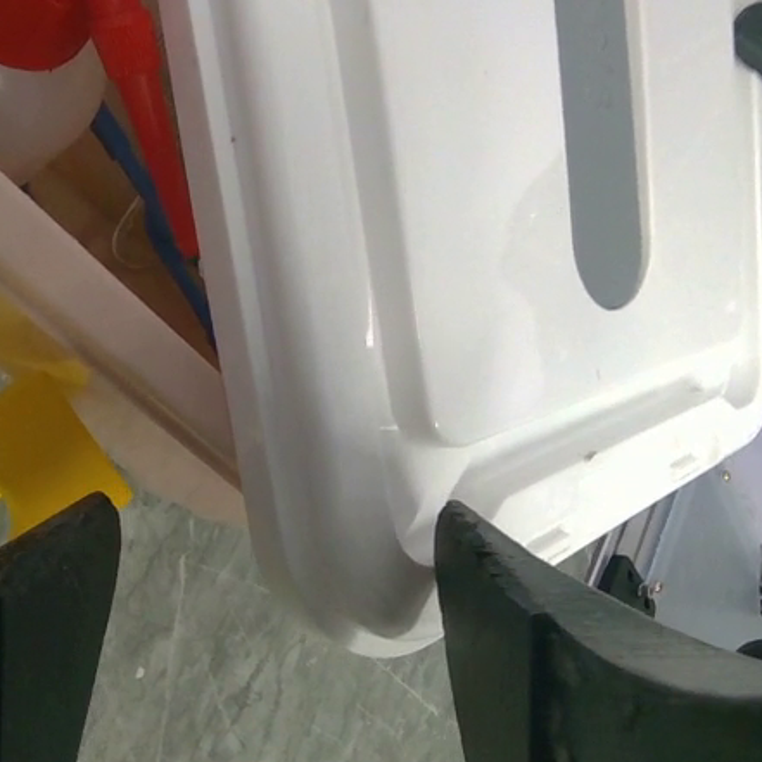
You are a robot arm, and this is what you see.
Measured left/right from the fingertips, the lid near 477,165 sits 4.1 centimetres right.
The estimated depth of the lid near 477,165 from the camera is 15.2 centimetres.
